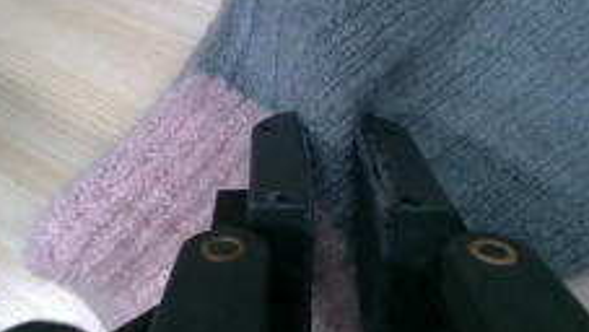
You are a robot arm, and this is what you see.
Point <112, 123> lies at roughly 0.18 m from the camera.
Point <97, 255> lies at roughly 0.10 m from the camera.
Point <424, 22> lies at roughly 0.10 m from the camera.
Point <216, 89> lies at roughly 0.10 m from the camera.
Point <141, 201> lies at roughly 0.10 m from the camera.
